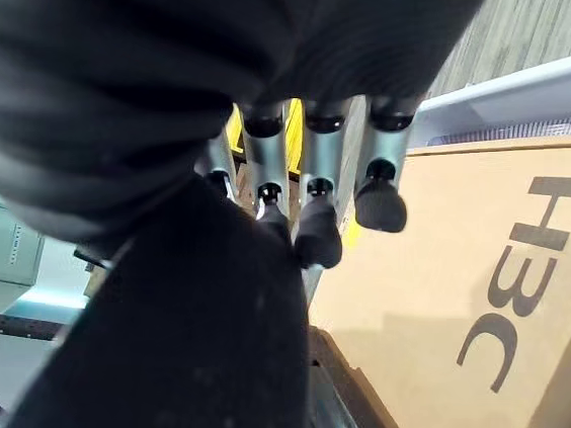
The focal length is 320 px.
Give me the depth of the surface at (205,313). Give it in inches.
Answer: 2.6
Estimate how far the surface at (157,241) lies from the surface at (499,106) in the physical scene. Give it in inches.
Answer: 16.0
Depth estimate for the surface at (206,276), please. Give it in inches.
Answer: 2.8
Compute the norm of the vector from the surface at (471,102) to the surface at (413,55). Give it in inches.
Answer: 14.2
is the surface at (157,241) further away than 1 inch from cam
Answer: yes
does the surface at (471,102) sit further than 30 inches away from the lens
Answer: no
